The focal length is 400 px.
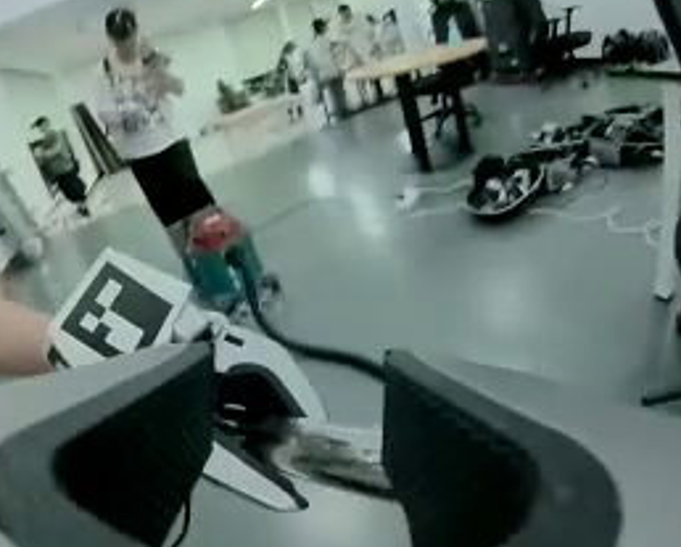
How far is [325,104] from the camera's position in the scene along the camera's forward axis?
4.796 m

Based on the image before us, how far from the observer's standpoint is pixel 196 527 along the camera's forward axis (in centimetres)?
108.9

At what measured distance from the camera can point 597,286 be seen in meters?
1.390

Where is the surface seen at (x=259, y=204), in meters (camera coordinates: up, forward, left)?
(0.529, 3.091, 0.636)

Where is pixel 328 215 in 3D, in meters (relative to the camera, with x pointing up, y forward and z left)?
(0.368, 2.561, 0.075)

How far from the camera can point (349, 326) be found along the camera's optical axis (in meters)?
1.657

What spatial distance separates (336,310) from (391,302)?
0.787ft

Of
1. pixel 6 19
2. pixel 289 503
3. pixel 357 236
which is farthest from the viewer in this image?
pixel 6 19

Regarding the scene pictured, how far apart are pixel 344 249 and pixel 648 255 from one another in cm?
140.1

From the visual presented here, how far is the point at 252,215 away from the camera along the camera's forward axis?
9.615ft

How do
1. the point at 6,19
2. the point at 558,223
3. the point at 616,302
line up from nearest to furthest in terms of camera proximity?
1. the point at 616,302
2. the point at 558,223
3. the point at 6,19

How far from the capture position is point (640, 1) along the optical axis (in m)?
2.690

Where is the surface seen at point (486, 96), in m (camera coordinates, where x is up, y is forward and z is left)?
(1.773, 3.807, -1.583)

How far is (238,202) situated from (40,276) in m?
1.913

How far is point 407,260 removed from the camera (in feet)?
6.298

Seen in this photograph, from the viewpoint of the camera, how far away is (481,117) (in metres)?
3.305

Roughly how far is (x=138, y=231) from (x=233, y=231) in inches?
81.00

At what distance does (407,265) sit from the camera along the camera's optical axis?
1.886 meters

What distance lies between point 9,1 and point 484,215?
4.748 m

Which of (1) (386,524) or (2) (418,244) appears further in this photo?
(2) (418,244)

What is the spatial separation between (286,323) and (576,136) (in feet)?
6.391

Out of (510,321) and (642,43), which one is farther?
(642,43)

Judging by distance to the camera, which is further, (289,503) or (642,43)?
(642,43)
